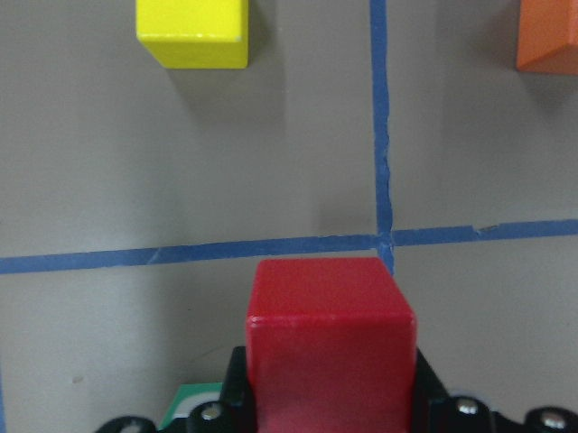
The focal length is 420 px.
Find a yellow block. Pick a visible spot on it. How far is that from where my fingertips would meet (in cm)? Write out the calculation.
Where the fingertips would meet: pixel (323, 368), depth ≈ 16.0 cm
Yellow block: pixel (187, 33), depth ≈ 19.5 cm
Forward = object depth - fingertip depth = 19.5 - 16.0 = 3.5 cm
Right of the fingertips ≈ -6.1 cm
Down from the fingertips ≈ -14.3 cm
Total distance = sqrt(forward^2 + right^2 + down^2) = sqrt(3.5^2 + (-6.1)^2 + (-14.3)^2) = 15.9 cm
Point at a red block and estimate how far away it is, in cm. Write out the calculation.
Position in the image: (331, 320)
Edges: (247, 345), (414, 345)
Apparent span = 414 - 247 = 167 px
True span ≈ 5.0 cm
Distance from the camera = focal length * true span / apparent span = 420 * 5.0 / 167 = 12.6 cm
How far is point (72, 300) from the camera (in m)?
0.251
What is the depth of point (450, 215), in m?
0.255
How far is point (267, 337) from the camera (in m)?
0.124
